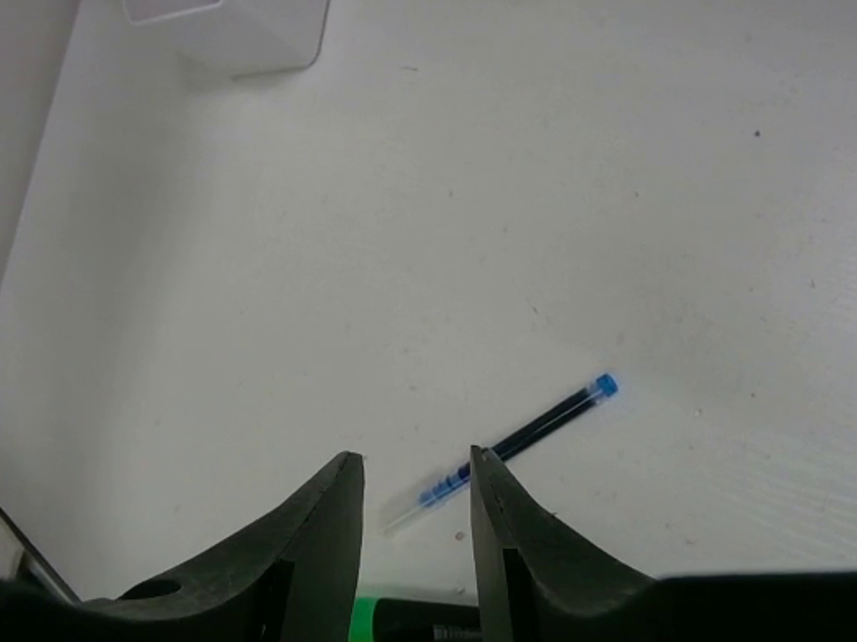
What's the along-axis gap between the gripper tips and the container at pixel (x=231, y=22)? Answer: 0.294 m
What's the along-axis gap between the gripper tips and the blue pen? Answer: 0.091 m
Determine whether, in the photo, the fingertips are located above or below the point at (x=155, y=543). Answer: above
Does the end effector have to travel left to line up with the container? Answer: yes
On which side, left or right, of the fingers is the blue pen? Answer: right
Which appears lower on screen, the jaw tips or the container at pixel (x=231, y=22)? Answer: the jaw tips
